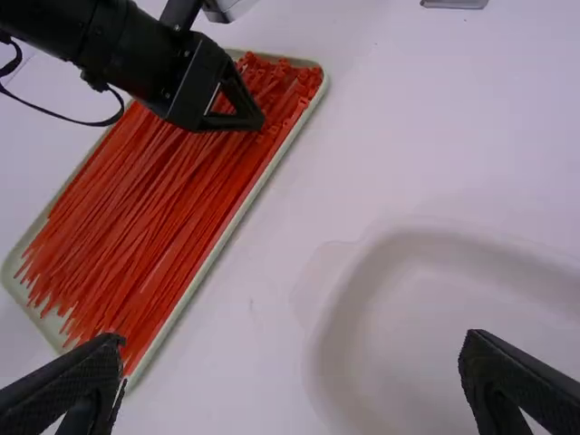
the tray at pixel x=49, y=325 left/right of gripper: Left.
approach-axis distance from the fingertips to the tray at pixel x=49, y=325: 20.5 cm.
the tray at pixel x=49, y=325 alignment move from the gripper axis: Left by 24.8 cm, down by 17.9 cm.
